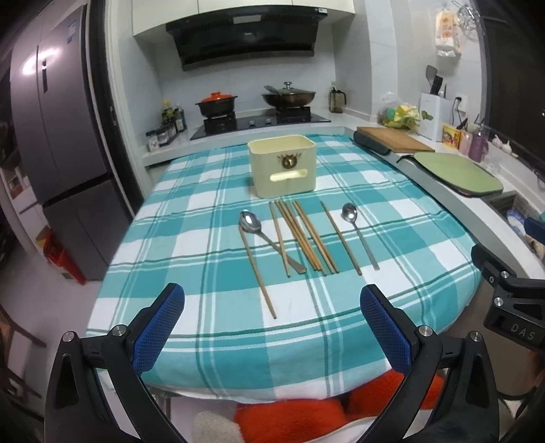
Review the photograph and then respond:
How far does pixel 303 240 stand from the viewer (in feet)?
1.307

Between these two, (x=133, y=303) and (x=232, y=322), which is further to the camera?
(x=133, y=303)

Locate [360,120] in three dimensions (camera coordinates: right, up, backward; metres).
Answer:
(0.542, 0.634, -1.068)

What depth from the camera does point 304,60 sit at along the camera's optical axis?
114.2 cm

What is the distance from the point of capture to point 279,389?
236 mm

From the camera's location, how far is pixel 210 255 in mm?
394

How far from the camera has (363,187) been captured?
0.547 metres

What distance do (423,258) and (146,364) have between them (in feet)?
1.417

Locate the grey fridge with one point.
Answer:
[51, 136]

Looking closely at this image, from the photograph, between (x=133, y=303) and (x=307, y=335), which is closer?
(x=307, y=335)

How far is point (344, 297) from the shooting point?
29.2cm

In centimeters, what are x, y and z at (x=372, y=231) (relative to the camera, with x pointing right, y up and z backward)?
(21.3, -1.3, -40.4)

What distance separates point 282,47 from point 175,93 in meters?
0.794

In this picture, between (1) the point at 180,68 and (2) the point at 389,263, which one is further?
(1) the point at 180,68

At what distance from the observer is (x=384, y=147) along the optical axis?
2.126 feet

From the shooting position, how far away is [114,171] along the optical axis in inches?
31.80

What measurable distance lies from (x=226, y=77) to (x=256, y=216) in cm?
125.4

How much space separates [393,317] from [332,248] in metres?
0.313
